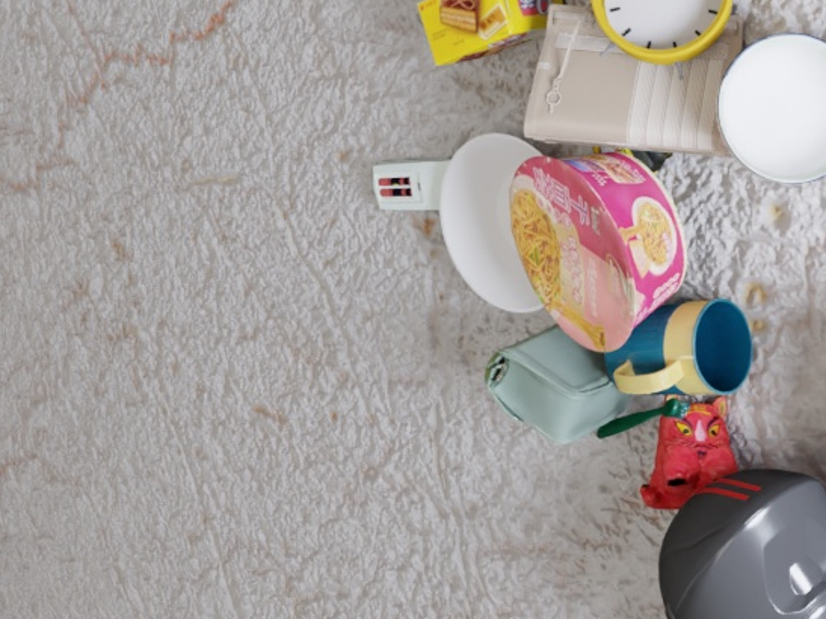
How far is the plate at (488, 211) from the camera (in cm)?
133.1
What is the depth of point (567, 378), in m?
1.25
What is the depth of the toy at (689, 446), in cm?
126.4
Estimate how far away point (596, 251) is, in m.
1.15
